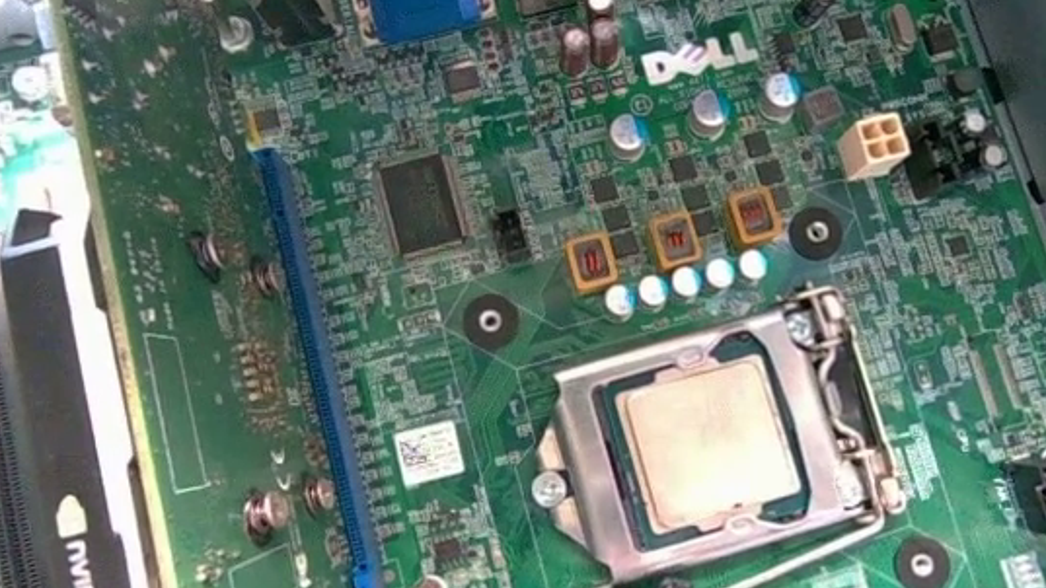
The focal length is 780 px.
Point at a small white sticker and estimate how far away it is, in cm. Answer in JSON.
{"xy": [427, 452], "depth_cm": 16.4}
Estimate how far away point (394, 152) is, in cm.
17.2
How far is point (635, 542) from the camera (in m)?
0.158
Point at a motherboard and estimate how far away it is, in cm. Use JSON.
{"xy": [544, 312], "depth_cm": 16.8}
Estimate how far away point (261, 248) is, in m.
0.146
